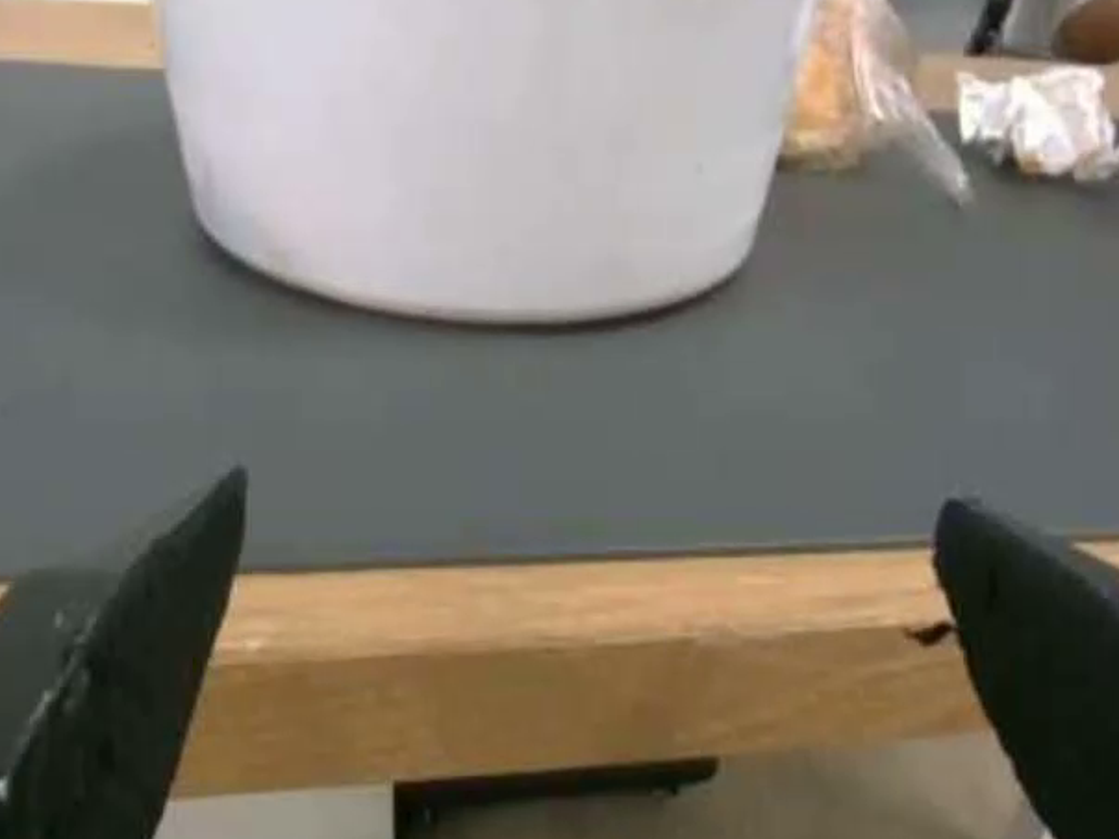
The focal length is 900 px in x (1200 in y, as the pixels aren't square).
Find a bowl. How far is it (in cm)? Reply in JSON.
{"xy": [465, 82], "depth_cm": 20.2}
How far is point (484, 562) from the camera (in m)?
0.164
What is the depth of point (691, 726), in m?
0.165
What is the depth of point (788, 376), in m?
0.232
